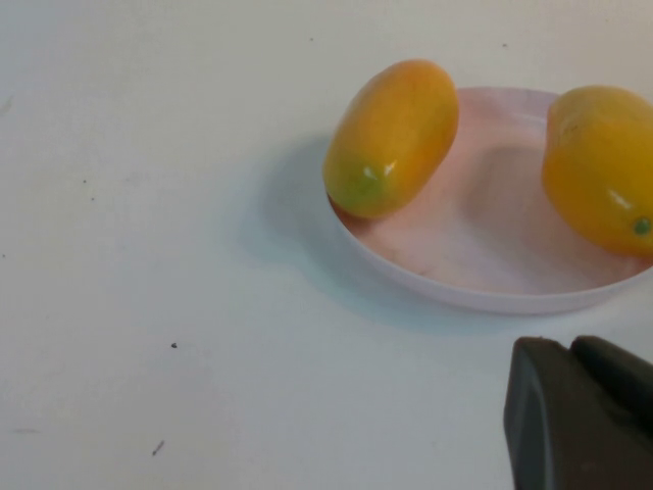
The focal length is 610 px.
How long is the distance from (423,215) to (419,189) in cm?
1.6

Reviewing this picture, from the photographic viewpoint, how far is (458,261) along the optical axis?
298 mm

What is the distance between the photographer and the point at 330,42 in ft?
1.635

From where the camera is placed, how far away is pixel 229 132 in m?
0.412

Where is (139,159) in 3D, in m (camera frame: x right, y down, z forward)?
(-0.118, -0.060, 0.398)

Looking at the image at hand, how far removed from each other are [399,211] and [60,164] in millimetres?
226

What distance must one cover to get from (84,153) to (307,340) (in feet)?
0.746

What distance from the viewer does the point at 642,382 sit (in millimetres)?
92

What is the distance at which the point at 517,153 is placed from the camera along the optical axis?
359 millimetres

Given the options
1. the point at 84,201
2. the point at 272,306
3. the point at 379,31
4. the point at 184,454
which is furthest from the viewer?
the point at 379,31

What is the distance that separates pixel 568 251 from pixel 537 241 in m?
0.015

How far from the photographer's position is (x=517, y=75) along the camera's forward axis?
1.401 feet

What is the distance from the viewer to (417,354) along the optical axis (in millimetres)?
262

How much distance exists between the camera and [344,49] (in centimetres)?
48.6

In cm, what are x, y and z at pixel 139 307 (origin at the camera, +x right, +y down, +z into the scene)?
(-8.9, 2.7, 30.1)

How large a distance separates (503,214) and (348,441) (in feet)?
0.492

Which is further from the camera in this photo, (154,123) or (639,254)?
(154,123)

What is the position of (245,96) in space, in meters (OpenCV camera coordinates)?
(-0.056, -0.113, 0.446)

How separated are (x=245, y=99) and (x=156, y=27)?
0.171 meters

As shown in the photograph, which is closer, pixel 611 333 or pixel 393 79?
pixel 611 333

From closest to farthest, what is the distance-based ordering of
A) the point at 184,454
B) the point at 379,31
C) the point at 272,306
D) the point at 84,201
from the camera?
1. the point at 184,454
2. the point at 272,306
3. the point at 84,201
4. the point at 379,31

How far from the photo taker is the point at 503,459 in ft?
0.735
